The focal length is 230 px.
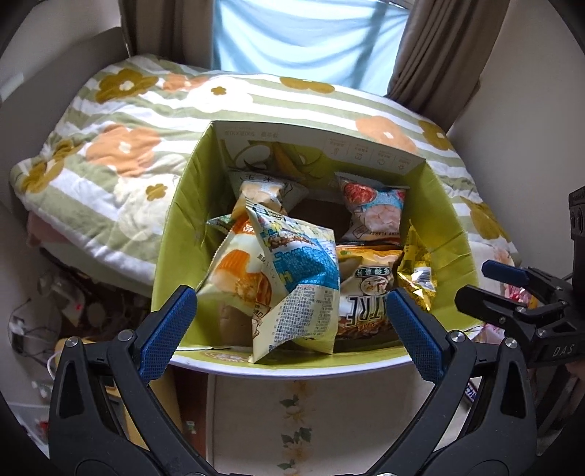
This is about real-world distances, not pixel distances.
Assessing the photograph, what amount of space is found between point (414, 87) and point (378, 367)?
52.55 inches

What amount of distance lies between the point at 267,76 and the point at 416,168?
0.887 m

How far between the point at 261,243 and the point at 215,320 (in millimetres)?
111

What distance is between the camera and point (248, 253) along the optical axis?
18.6 centimetres

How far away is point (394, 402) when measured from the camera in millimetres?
198

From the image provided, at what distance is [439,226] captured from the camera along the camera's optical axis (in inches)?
9.18

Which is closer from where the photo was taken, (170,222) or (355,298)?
(170,222)

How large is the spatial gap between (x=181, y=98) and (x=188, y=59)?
428mm

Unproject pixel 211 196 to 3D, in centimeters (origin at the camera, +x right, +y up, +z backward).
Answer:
(-9.0, 3.5, -24.3)

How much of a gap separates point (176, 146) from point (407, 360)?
691 millimetres

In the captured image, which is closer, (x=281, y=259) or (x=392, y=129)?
(x=281, y=259)

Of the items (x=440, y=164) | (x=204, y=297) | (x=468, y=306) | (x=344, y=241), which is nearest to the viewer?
(x=468, y=306)

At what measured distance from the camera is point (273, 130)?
0.238 metres

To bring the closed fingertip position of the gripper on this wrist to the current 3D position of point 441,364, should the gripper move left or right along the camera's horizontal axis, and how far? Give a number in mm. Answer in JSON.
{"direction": "right", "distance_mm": 53}

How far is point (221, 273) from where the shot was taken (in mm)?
174

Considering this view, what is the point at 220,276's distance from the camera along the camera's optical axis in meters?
0.173

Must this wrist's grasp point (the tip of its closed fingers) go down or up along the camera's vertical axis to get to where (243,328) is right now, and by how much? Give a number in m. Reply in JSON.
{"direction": "down", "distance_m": 0.072}

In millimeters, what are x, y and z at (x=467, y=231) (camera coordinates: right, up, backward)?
(557, -15, -558)

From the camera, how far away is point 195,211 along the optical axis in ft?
0.655

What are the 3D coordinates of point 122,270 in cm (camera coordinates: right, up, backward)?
(-38.0, -9.9, -39.7)

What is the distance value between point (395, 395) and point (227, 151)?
14.65 inches

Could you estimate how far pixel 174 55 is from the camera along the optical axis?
2.706 ft

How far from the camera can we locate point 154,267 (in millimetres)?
410

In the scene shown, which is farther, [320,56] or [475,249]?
[320,56]

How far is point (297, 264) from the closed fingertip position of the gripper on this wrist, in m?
0.023

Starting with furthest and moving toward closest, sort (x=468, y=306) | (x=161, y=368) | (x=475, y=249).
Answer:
1. (x=475, y=249)
2. (x=468, y=306)
3. (x=161, y=368)

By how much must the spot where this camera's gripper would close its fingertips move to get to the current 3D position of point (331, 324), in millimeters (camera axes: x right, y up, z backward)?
(30, -38, -26)
